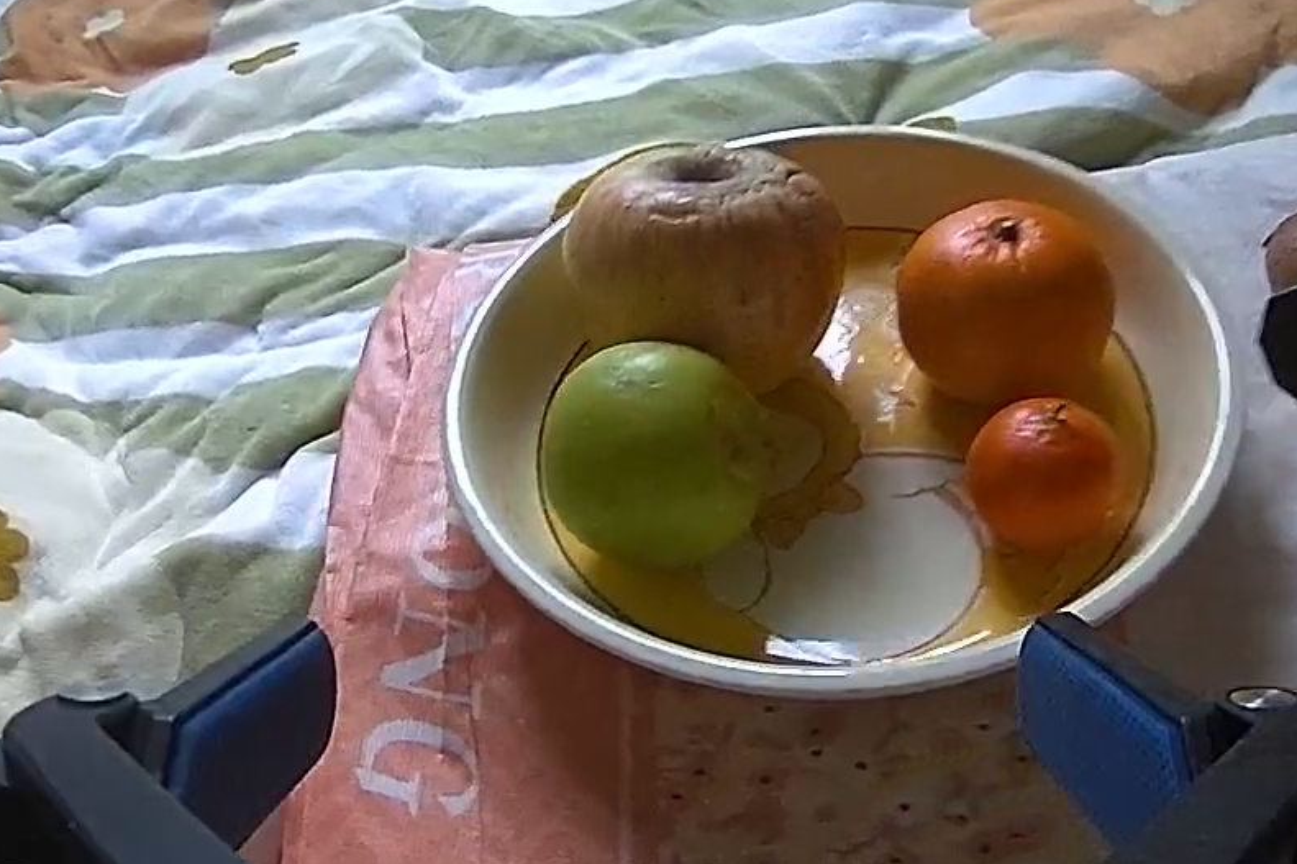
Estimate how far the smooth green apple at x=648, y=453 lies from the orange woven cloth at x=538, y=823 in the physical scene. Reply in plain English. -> The direct distance between the orange woven cloth at x=538, y=823 and the smooth green apple at x=648, y=453 works out to 8.5 cm.
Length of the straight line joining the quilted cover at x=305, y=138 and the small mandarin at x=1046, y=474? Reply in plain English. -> The actual distance between the quilted cover at x=305, y=138 and the small mandarin at x=1046, y=474 is close to 73.0 cm.
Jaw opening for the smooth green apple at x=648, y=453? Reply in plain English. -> The physical width of the smooth green apple at x=648, y=453 comes out to 5.3 cm.
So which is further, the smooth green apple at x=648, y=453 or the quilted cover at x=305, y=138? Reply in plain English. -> Looking at the smooth green apple at x=648, y=453 and the quilted cover at x=305, y=138, the one further back is the quilted cover.
